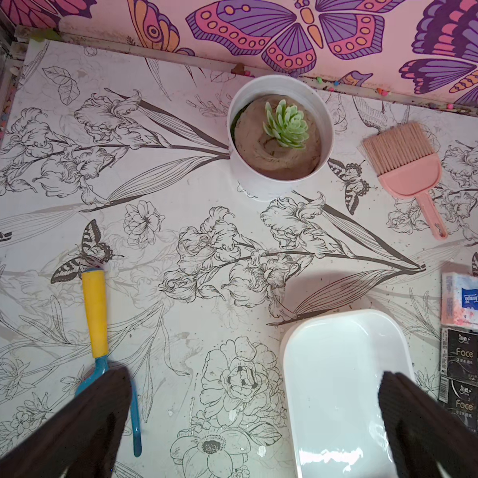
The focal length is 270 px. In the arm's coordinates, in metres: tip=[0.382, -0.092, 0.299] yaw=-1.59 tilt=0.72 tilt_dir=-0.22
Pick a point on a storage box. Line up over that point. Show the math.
Storage box: at (342, 394)
Going straight down, the gripper lands at: (224, 325)
Offset right in the image: about 0.166 m
Offset up in the image: about -0.091 m
Image right, in the arm's axes = (cos(yaw), sin(yaw)) = (cos(-1.59), sin(-1.59)) = (-0.019, -1.000)
Image up, in the arm's axes = (-sin(yaw), cos(yaw)) = (1.000, -0.019)
Move = offset right * image right + offset up * image up = 0.166 * (-0.019, -1.000) + (-0.091) * (1.000, -0.019) = (-0.094, -0.164) m
Target = tip + move = (0.382, -0.092) + (-0.094, -0.164) = (0.288, -0.256) m
Distance to move = sqrt((-0.094)^2 + (-0.164)^2) = 0.189 m
Lined up already (within 0.02 m)? 0.189 >= 0.02, so no
